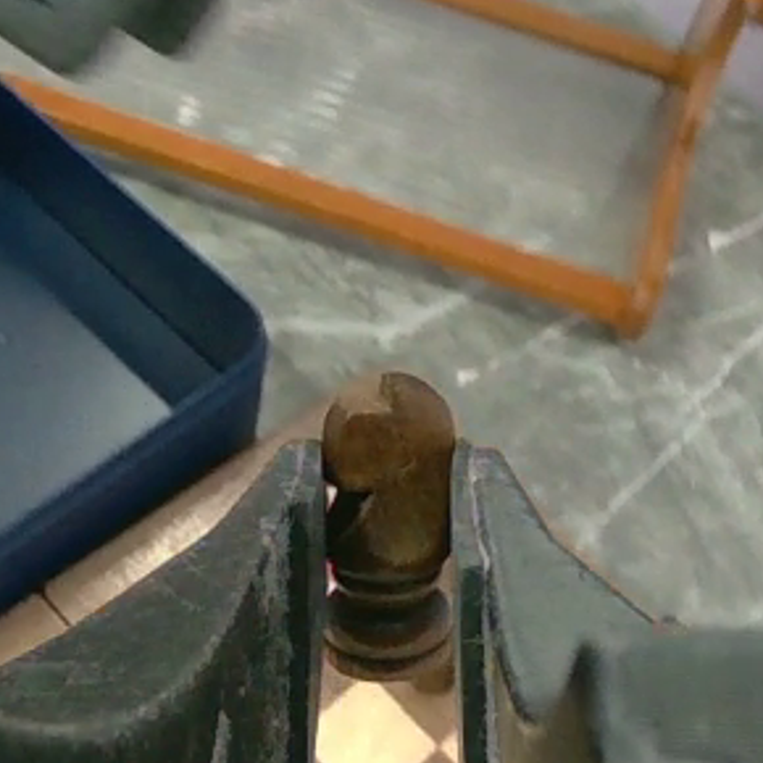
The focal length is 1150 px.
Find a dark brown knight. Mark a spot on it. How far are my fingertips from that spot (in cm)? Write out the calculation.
Where the fingertips would meet: at (397, 478), depth: about 14.9 cm
Dark brown knight: at (388, 453), depth: about 13.8 cm
Ahead = object depth - fingertip depth = 13.8 - 14.9 = -1.1 cm
Right of the fingertips: about -0.1 cm
Down from the fingertips: about -0.4 cm
Distance = sqrt(ahead^2 + right^2 + down^2) = sqrt((-1.1)^2 + (-0.1)^2 + (-0.4)^2) = 1.2 cm
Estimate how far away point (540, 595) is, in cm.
9.5
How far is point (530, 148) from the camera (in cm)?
55.2
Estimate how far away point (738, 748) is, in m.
0.032
